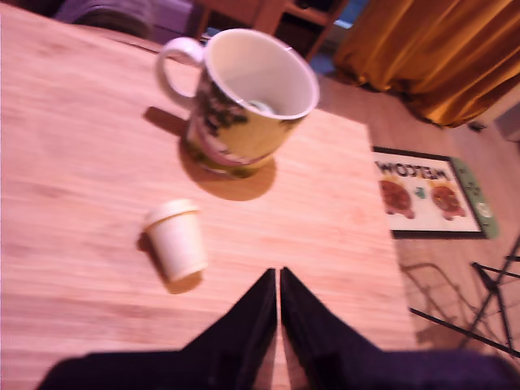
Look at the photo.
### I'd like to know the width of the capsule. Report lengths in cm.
3.0 cm

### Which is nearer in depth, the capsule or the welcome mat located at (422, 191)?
The capsule

